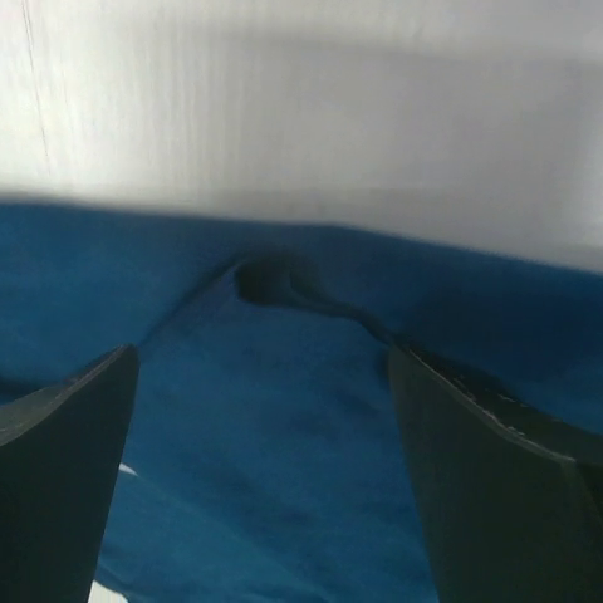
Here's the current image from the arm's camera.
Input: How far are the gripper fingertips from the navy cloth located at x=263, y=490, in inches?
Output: 3.3 in.
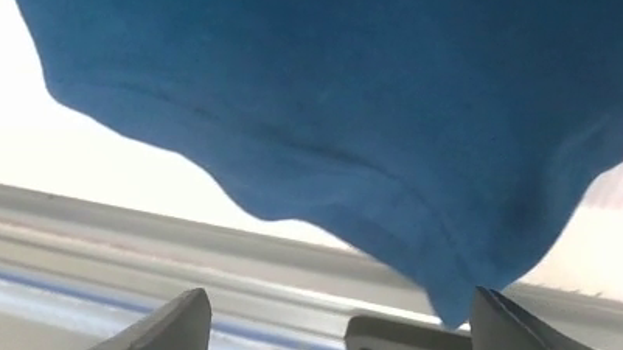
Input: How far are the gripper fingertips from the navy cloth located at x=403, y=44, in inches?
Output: 2.5 in.
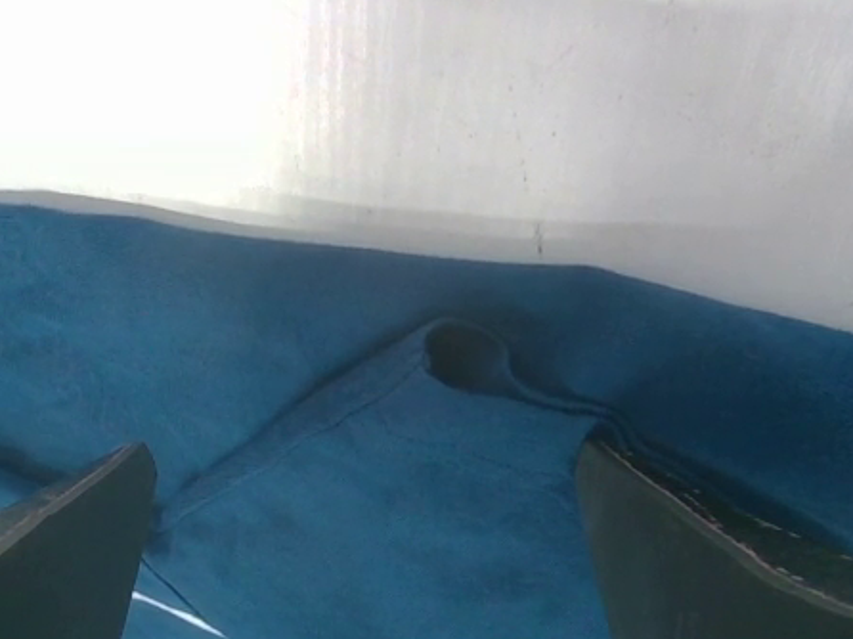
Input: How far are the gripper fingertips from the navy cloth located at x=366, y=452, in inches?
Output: 0.8 in.
